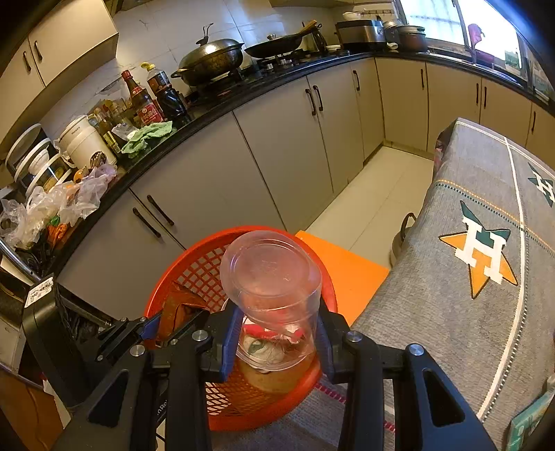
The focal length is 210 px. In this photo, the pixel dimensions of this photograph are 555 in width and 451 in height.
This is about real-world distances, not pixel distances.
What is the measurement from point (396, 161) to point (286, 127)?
3.226 ft

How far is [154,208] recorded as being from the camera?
55.2 cm

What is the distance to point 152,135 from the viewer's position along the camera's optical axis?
1.707 ft

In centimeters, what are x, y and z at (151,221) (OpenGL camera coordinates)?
(-36.7, 5.4, -56.0)

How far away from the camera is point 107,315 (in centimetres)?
54.5

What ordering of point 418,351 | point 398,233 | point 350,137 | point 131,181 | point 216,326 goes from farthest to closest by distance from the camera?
1. point 350,137
2. point 398,233
3. point 131,181
4. point 216,326
5. point 418,351

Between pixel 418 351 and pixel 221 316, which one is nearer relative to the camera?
pixel 418 351

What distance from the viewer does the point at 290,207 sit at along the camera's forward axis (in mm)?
972

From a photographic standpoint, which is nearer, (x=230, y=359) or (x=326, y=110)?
(x=230, y=359)

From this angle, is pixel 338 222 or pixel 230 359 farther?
pixel 338 222

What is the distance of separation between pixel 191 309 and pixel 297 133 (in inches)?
32.08

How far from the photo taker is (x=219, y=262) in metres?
0.262

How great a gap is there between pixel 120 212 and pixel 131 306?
13.71 inches

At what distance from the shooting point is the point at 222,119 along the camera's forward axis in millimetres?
569

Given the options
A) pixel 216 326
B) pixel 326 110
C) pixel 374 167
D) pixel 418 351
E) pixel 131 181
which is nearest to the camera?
pixel 418 351

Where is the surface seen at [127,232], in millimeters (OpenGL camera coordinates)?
(-429, 20, -520)

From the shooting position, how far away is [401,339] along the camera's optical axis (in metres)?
0.118

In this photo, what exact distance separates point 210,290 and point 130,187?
0.422 meters

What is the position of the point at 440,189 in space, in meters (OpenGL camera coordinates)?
(0.189, 0.056, -0.181)

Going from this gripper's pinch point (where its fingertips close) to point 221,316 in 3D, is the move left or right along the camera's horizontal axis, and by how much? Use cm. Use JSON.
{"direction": "left", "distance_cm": 2.5}

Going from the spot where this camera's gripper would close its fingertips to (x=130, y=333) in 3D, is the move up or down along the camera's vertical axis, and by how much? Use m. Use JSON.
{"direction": "down", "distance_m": 0.051}

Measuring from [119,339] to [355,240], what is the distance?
1.047 m

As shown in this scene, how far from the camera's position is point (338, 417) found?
0.328 feet

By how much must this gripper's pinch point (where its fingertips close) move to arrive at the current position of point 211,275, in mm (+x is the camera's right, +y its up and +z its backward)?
(-83, -11, -138)

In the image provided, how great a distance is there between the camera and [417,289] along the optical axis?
0.135 m

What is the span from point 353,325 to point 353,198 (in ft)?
3.817

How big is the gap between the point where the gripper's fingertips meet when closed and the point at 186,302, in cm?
9.3
